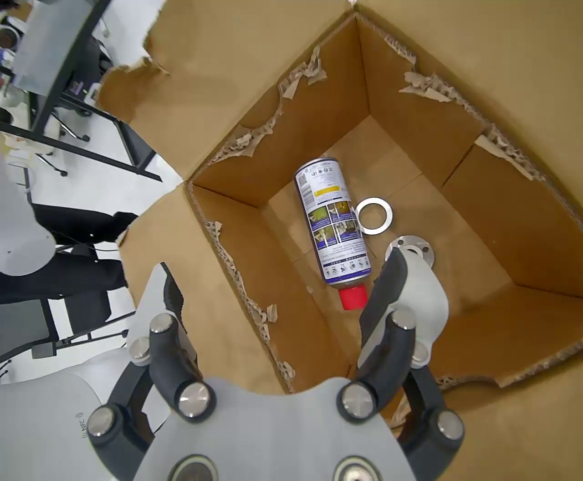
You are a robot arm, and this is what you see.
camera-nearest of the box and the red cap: The box.
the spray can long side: 0.198 metres.
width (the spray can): 0.060 metres.
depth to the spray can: 0.267 metres.
